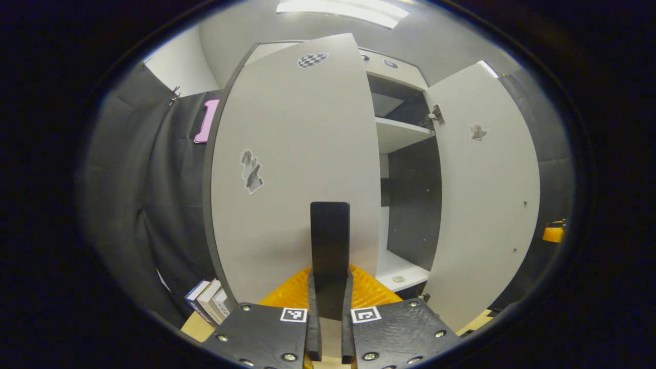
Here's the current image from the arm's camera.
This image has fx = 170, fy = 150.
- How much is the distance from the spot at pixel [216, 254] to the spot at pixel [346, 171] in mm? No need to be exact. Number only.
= 250
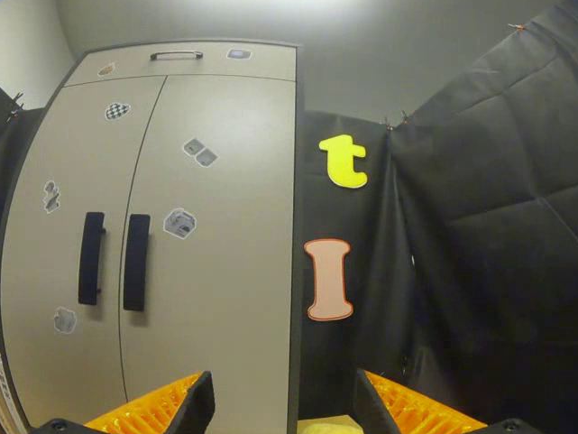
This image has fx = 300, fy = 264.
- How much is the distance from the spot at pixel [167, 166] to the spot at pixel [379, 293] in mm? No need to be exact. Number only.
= 807
